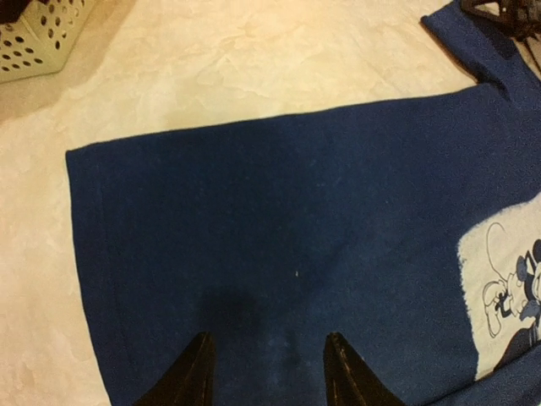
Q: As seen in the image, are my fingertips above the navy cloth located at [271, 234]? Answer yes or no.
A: no
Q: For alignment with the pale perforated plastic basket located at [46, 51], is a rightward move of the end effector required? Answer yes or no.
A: no
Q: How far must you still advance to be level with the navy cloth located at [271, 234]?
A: 8.8 centimetres
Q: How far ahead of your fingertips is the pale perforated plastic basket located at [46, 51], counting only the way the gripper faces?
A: 13.8 centimetres
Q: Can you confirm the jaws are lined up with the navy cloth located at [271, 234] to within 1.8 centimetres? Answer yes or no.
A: yes
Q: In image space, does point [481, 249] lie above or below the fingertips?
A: above
